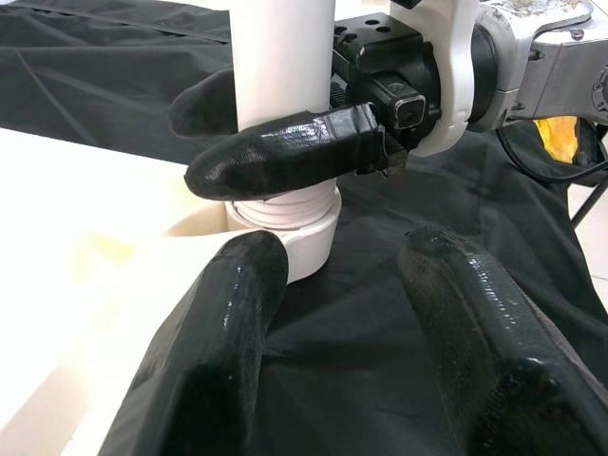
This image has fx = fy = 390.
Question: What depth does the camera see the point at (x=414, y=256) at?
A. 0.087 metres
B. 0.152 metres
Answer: A

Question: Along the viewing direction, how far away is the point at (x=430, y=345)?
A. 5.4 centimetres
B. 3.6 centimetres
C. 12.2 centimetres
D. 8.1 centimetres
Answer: D

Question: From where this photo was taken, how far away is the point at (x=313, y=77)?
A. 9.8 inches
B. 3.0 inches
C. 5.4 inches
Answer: C

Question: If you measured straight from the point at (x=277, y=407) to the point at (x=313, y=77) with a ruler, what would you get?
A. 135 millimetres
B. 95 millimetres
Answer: A

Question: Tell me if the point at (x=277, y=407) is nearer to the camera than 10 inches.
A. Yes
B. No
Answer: A

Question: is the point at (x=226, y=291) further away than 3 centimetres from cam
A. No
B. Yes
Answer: B

